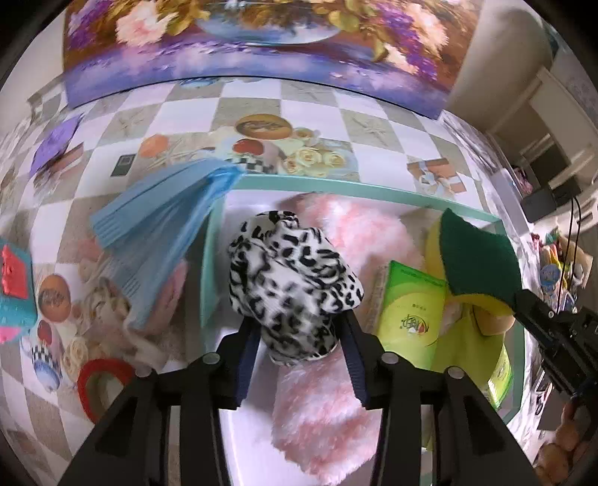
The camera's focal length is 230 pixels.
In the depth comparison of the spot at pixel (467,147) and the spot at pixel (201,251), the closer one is the spot at pixel (201,251).
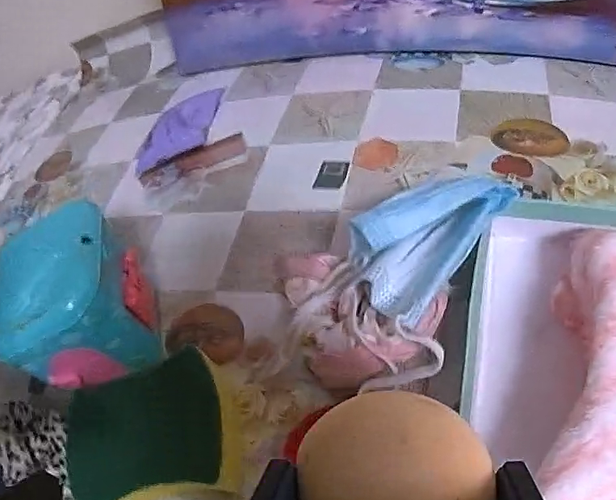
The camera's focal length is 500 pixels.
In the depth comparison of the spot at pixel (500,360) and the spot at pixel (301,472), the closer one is the spot at pixel (301,472).
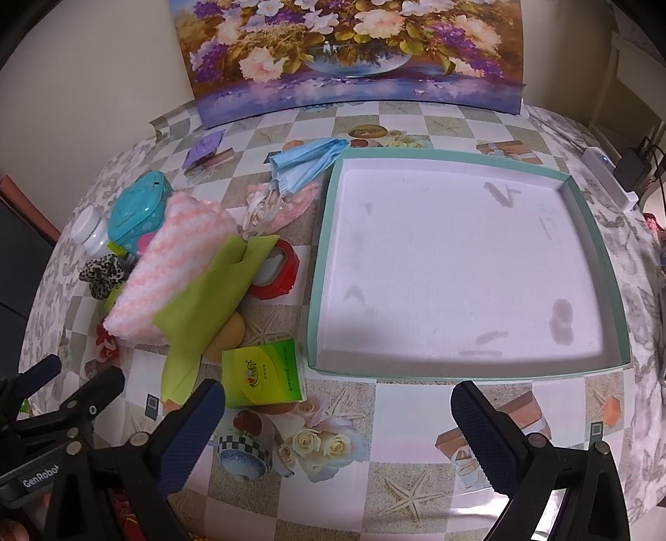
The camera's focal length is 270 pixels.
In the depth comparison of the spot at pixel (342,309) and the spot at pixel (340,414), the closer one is the spot at pixel (340,414).
